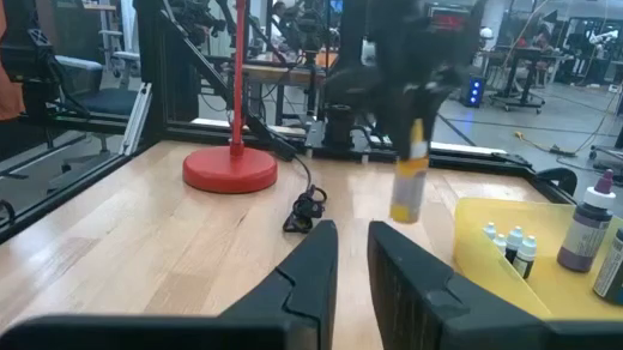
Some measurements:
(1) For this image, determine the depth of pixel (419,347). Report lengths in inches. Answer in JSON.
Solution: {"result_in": 2.6}
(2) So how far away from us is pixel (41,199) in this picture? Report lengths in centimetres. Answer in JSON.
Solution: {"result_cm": 48.0}
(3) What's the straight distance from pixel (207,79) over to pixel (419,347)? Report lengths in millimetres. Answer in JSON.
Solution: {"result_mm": 704}
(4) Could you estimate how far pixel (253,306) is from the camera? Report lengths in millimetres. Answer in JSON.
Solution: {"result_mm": 62}
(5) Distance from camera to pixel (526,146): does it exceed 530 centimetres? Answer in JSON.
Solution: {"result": false}
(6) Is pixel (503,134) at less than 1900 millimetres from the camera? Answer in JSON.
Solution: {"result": false}
